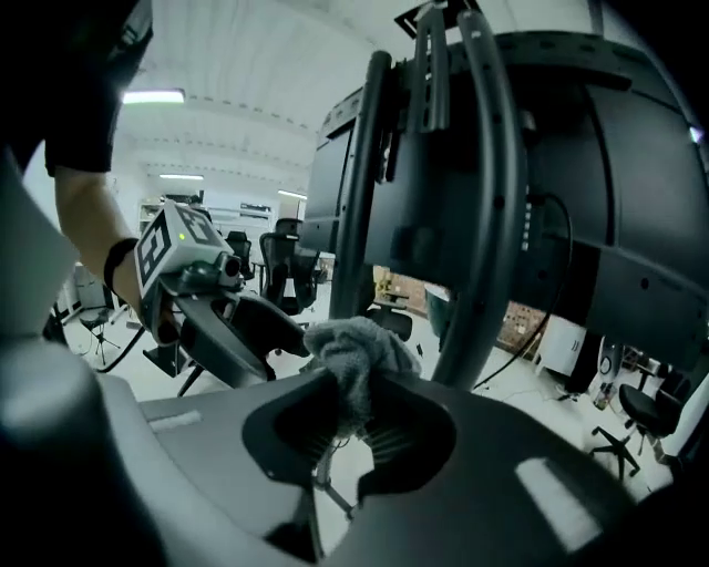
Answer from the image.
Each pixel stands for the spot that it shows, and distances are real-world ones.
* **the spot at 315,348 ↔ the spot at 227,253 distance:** 14.0 centimeters.
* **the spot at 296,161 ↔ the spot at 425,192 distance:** 414.2 centimeters.
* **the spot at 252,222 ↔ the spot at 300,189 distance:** 175.8 centimeters.
